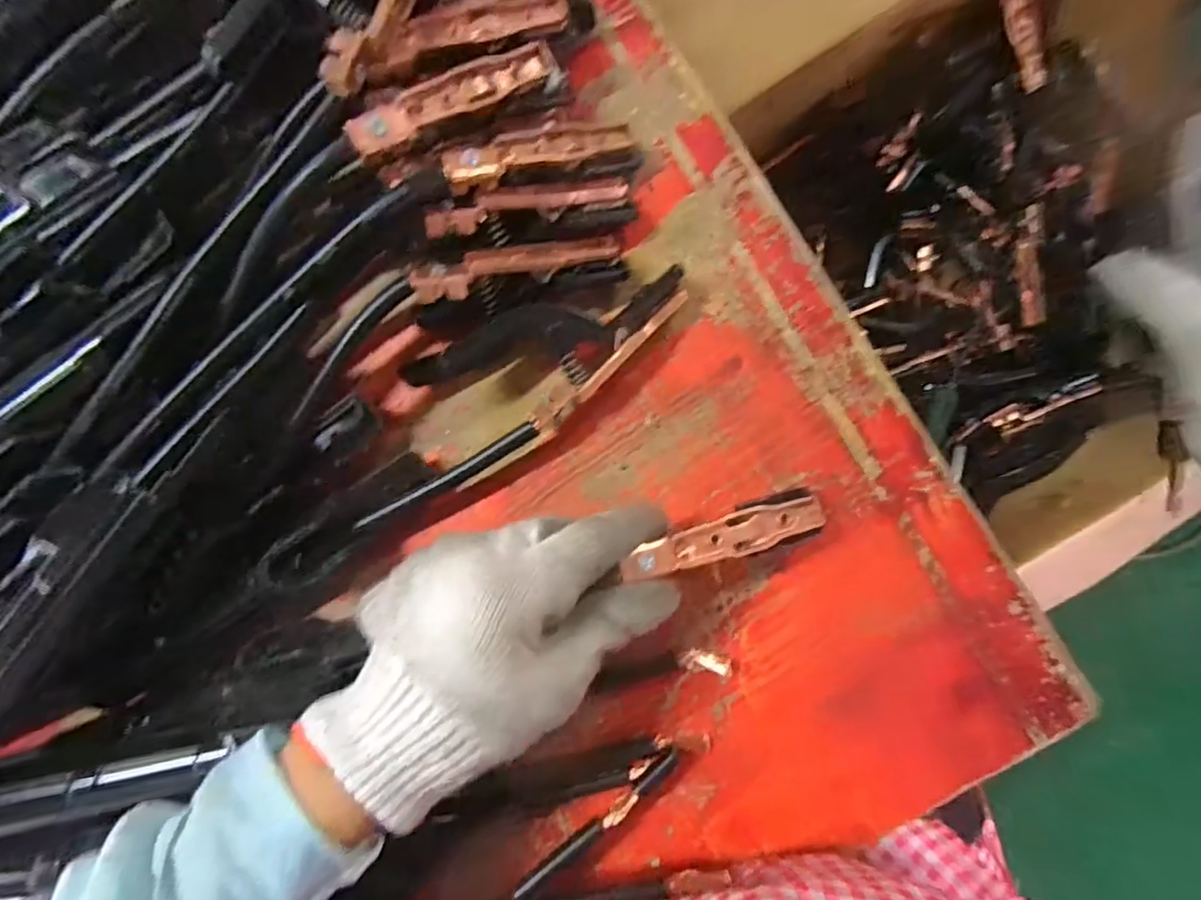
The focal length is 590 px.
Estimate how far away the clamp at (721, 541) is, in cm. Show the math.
Opposite edges: (620, 577), (821, 504)
Physical span ≈ 9.1 cm
Apparent span = √((821 - 620)² + (577 - 504)²) = 214 px
Depth = focal length × physical span / apparent span = 590 × 9.1 / 214 = 25.1 cm
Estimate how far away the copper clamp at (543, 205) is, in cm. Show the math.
Opposite edges: (424, 225), (628, 183)
Physical span ≈ 9.7 cm
Apparent span = √((628 - 424)² + (225 - 183)²) = 208 px
Depth = focal length × physical span / apparent span = 590 × 9.7 / 208 = 27.5 cm
